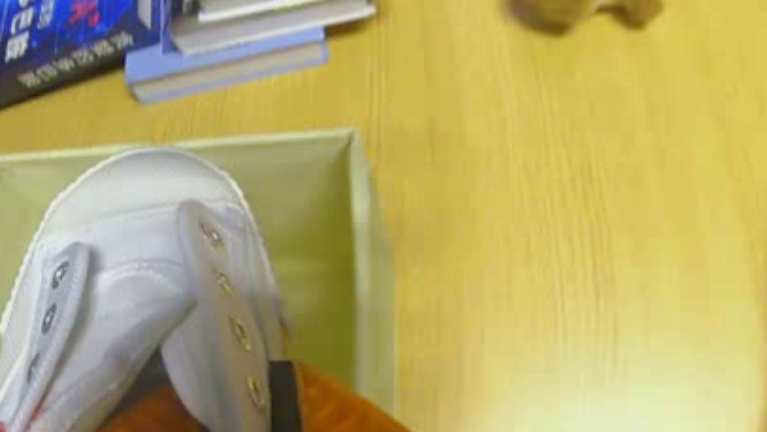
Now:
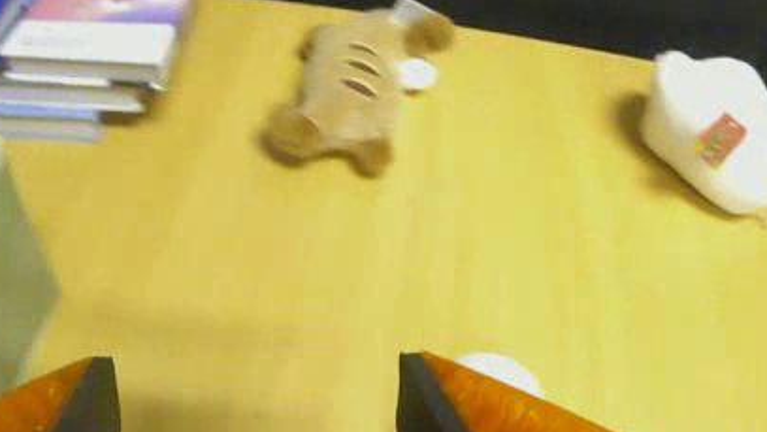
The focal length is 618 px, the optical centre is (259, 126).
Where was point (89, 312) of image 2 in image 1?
[428, 245]
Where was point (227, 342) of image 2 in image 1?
[597, 250]
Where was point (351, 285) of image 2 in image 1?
[684, 156]
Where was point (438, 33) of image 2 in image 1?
out of view
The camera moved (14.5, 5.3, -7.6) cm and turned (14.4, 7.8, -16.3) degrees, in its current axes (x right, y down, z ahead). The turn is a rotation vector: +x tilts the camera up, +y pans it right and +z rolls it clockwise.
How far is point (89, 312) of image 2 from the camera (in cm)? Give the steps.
Match in image 1: (428, 245)
Lens distortion: too large to triangulate
Depth by eye ≈ 42.0 cm
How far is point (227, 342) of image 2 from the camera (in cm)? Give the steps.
Match in image 1: (597, 250)
Lens distortion: too large to triangulate
Depth by eye ≈ 40.2 cm
